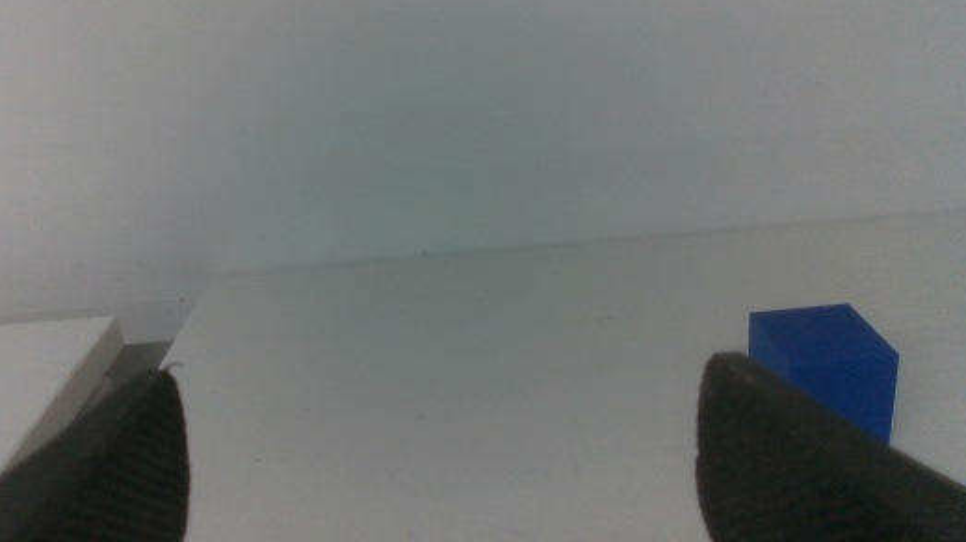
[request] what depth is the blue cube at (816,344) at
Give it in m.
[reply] about 0.392 metres
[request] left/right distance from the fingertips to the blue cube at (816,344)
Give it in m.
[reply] right by 0.183 metres
